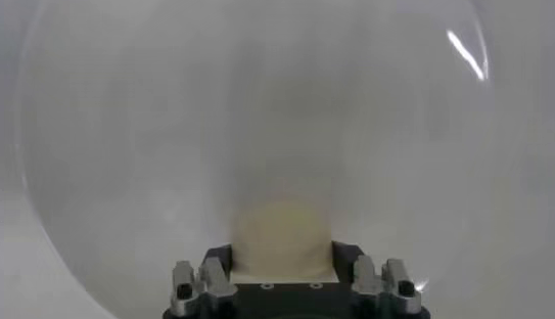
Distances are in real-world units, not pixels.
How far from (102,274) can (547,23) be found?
39.0cm

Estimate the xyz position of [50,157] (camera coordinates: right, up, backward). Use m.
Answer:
(-0.135, 0.001, -0.196)

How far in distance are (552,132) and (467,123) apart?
111 mm

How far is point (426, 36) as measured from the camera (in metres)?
0.24

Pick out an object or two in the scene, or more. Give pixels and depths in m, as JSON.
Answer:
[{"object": "plate", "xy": [144, 134], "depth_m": 0.213}]

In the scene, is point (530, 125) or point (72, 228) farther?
point (530, 125)

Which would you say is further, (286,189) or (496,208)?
(496,208)

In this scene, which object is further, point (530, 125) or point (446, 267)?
point (530, 125)

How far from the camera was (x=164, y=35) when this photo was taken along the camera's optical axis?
20.8 cm

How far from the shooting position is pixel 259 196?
0.24 meters

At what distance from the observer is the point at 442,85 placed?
0.25 m

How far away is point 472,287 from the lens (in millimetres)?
300

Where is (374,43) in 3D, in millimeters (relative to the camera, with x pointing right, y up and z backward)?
(68, 82, -243)

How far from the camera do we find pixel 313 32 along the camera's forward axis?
233 mm

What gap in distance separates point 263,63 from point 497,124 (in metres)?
0.20

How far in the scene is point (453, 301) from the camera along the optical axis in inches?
11.69

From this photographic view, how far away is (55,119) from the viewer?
0.19 meters

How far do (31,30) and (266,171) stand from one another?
15.9cm
